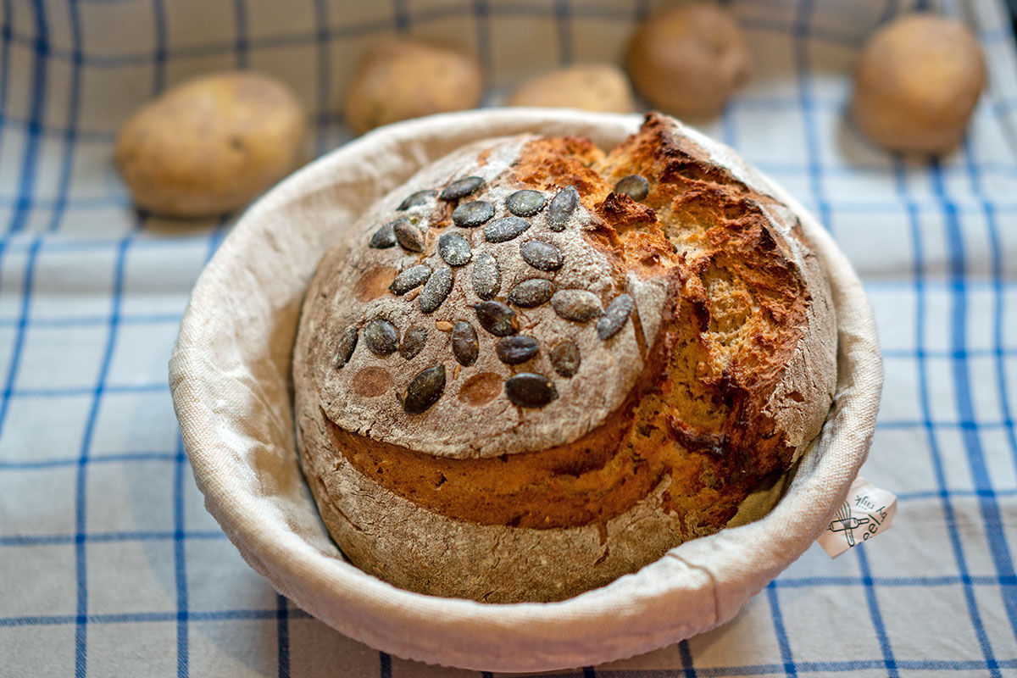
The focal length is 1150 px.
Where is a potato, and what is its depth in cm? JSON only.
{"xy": [209, 143], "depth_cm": 55.4}
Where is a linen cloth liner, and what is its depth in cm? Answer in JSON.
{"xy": [286, 515], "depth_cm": 38.6}
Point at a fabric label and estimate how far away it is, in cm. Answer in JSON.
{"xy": [858, 518], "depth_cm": 38.8}
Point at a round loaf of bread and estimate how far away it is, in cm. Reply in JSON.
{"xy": [558, 362], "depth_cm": 35.7}
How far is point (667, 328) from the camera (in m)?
0.367
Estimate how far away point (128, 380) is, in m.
0.494
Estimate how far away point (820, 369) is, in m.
0.385
